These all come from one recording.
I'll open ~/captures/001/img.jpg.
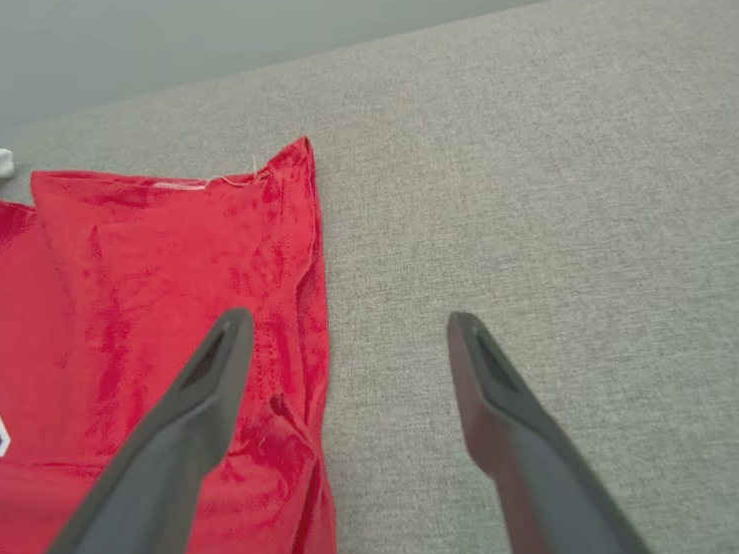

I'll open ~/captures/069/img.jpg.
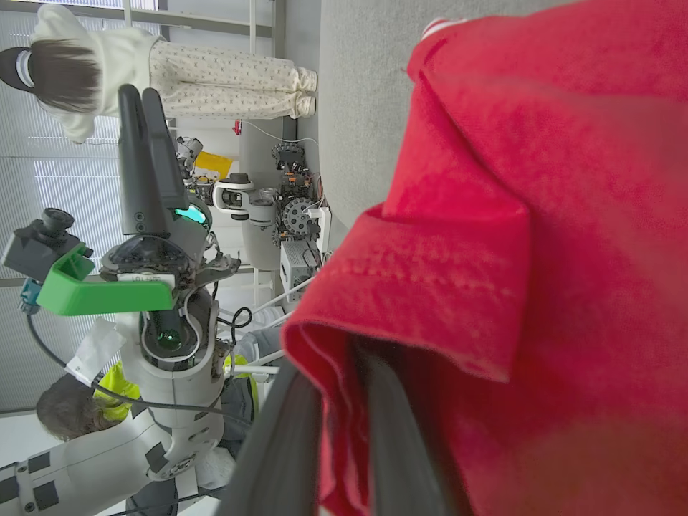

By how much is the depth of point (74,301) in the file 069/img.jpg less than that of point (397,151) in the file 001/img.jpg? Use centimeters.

6.8

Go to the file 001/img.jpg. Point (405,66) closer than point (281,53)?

yes

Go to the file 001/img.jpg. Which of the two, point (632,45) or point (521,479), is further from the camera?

point (632,45)

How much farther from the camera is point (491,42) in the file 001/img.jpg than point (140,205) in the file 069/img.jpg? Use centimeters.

12.6

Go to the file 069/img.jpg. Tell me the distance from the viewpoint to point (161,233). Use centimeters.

22.4

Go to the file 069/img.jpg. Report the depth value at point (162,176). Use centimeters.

20.8

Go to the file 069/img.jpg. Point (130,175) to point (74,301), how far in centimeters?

8.0

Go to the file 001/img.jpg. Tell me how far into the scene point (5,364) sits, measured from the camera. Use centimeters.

21.4

